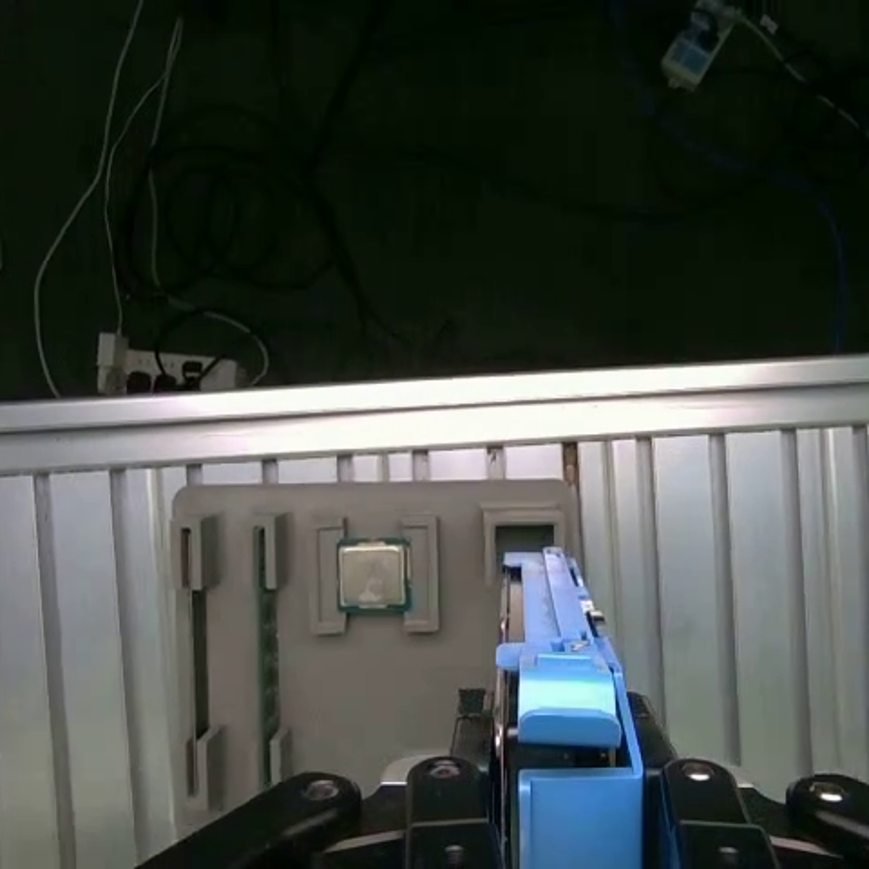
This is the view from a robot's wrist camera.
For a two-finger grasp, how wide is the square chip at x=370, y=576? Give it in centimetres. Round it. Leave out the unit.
4
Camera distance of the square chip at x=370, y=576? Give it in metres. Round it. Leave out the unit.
0.36
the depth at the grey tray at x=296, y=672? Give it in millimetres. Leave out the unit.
371
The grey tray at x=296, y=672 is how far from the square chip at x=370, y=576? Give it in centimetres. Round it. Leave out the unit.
7
